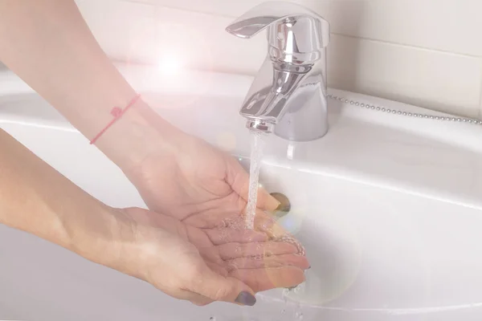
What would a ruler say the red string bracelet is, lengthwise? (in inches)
2.2 inches
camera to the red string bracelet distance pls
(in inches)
27.5 inches
